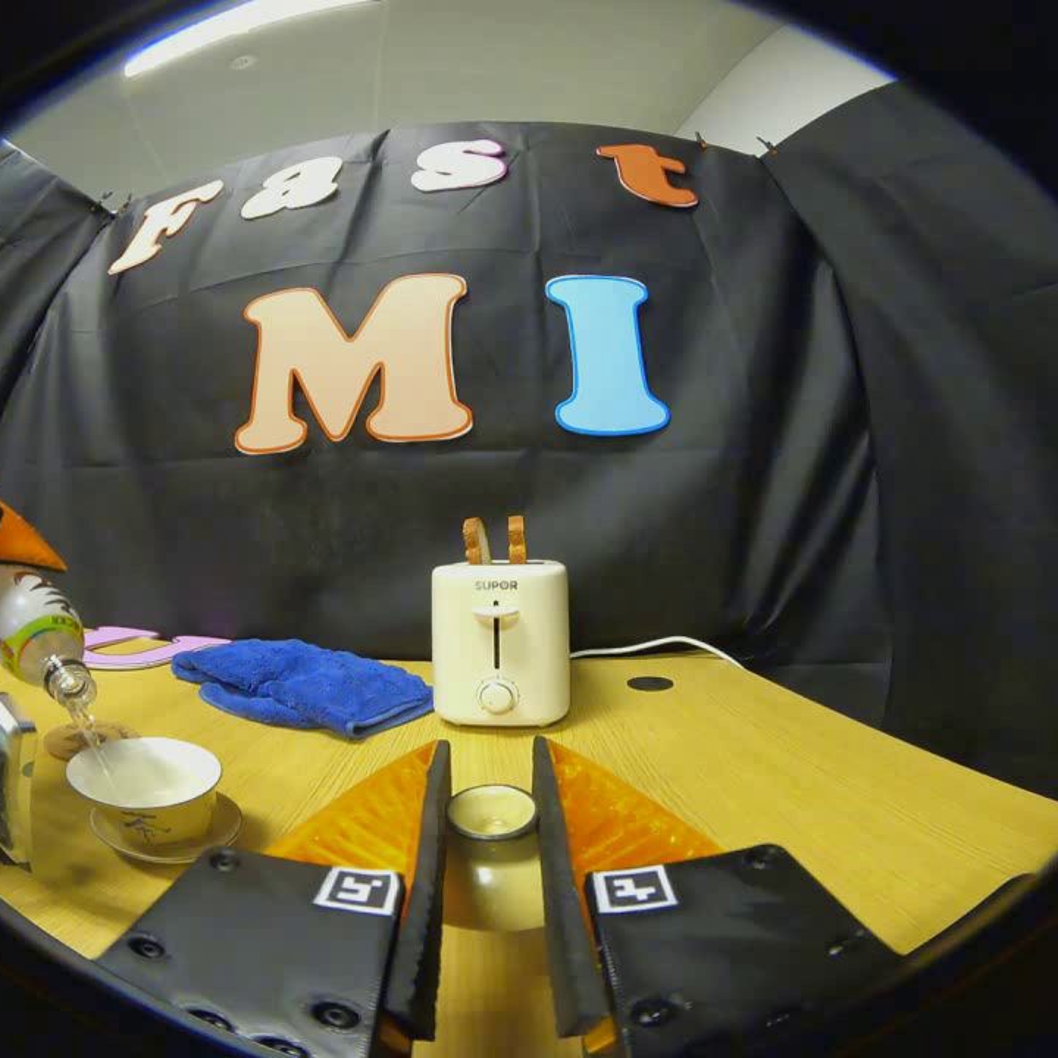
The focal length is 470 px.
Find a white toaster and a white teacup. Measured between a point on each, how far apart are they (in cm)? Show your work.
White toaster: pixel (498, 604), depth ≈ 42.2 cm
White teacup: pixel (152, 795), depth ≈ 16.3 cm
Gap across the image ≈ 20.2 cm
Depth gap = 42.2 − 16.3 = 25.9 cm
Total distance = √(gap across the image² + depth gap²) = √(20.2² + 25.9²) = 32.8 cm
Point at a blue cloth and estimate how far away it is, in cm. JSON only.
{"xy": [276, 681], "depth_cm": 48.5}
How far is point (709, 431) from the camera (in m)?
0.64
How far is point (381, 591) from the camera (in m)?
0.73
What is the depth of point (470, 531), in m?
0.53
